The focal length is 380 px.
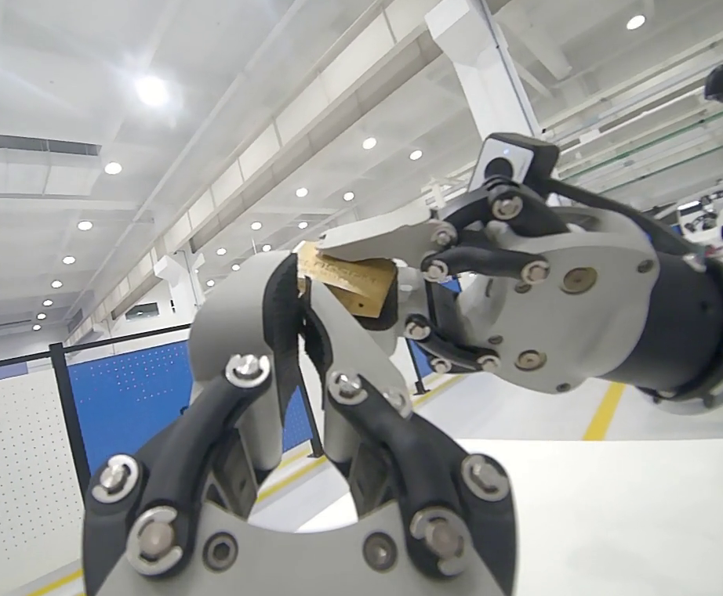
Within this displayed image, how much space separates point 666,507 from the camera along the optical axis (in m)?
0.375

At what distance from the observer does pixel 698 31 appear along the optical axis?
4529 millimetres

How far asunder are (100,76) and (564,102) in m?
5.900

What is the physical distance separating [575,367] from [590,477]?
388 mm

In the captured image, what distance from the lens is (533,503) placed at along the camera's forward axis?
1.499 feet

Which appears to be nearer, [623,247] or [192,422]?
[192,422]

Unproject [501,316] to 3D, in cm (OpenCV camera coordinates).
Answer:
(5.9, 0.8, 16.7)

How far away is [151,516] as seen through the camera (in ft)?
0.201

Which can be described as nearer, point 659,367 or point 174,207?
point 659,367

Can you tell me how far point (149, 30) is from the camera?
128.17 inches

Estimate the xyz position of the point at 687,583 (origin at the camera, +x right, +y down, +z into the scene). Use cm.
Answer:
(24.3, 21.2, 28.3)

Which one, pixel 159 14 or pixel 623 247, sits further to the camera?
pixel 159 14

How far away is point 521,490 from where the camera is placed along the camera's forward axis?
48.9cm

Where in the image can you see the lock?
[352, 287]

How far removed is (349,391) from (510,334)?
0.101 metres

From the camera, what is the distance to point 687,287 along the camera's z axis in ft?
0.587

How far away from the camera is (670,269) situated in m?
0.176

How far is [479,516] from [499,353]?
111mm
